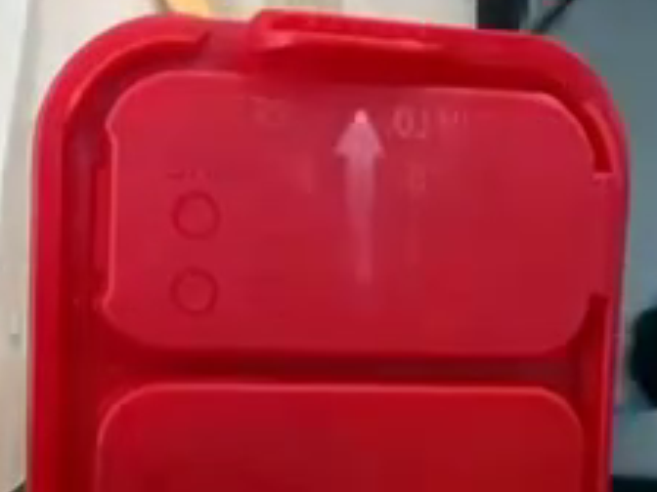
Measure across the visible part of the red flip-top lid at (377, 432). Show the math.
True span ≈ 4.6 cm
Edge pixels: (30, 426), (607, 437)
Span in the image = √((607 − 30)² + (437 − 426)²) = 577 px
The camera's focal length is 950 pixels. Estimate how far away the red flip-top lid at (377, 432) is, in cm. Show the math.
Distance from the camera = focal length × true span / span in the image = 950 × 4.6 / 577 = 7.6 cm
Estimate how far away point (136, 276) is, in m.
0.070
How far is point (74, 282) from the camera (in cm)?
7.2
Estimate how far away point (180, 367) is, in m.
0.072
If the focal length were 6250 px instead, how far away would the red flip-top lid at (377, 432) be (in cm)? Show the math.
Distance from the camera = focal length × true span / span in the image = 6250 × 4.6 / 577 = 49.8 cm
